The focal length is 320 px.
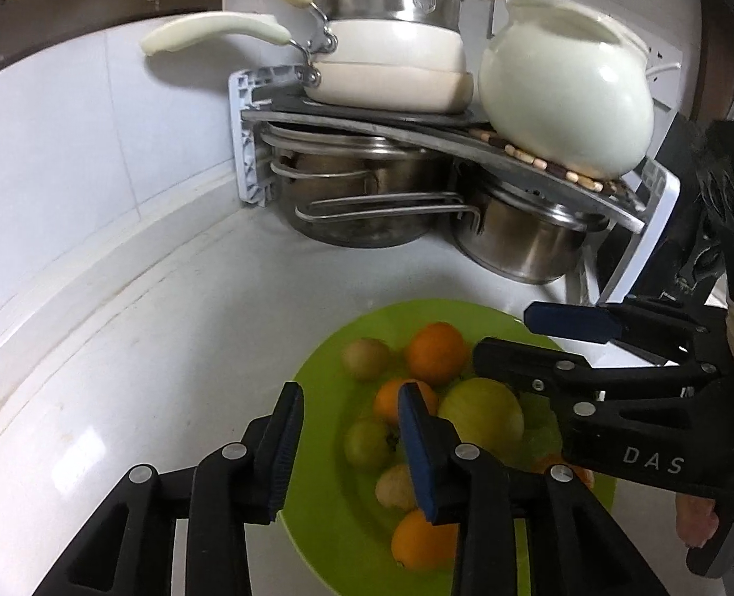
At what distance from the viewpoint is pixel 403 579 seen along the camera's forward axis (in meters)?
0.109

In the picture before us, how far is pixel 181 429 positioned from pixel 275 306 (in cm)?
12.3

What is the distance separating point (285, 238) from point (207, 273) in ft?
0.295

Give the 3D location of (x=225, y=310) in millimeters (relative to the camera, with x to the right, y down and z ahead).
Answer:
(-115, 9, 246)

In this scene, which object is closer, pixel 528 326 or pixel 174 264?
pixel 528 326

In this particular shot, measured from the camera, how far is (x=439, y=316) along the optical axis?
0.234m

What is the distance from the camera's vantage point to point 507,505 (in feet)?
0.183

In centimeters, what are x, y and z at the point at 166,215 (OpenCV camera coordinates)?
(-20.0, -8.6, 27.3)

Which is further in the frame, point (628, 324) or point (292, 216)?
point (292, 216)

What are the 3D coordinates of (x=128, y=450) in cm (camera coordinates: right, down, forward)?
(-15.2, 9.7, 14.8)

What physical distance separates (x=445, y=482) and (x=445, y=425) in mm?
24

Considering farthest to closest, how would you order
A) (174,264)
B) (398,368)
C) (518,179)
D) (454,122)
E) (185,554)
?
1. (174,264)
2. (518,179)
3. (454,122)
4. (398,368)
5. (185,554)

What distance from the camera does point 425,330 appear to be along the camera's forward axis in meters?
0.203

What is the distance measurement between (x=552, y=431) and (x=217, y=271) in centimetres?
30.6

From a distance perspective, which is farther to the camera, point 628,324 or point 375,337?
point 375,337

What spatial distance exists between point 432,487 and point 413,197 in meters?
0.242

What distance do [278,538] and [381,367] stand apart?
4.71 inches

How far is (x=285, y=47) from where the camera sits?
0.988 ft

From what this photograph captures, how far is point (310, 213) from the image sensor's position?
0.227m

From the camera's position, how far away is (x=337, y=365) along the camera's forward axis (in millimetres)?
198

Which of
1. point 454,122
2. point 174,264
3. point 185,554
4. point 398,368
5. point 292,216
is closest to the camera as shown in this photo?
point 185,554

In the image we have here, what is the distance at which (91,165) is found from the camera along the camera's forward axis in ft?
0.605

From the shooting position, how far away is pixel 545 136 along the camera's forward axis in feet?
0.588
